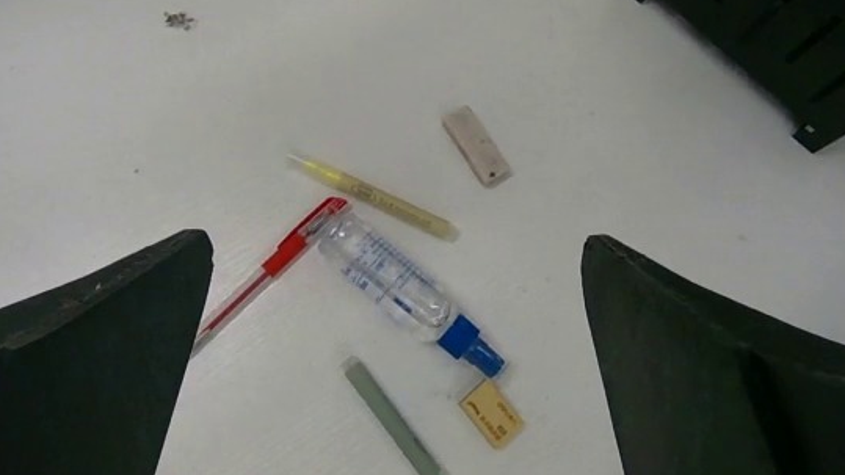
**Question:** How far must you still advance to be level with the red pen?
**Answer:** 5.0in

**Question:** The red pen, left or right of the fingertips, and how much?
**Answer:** left 2.7in

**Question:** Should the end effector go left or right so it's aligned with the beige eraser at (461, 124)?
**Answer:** right

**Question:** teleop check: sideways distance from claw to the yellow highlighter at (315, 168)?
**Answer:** left 2.4in

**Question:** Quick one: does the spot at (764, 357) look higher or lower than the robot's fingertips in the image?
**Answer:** lower

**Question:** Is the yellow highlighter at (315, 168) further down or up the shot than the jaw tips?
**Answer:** up

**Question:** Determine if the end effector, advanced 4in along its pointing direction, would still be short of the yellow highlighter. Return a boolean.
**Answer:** true

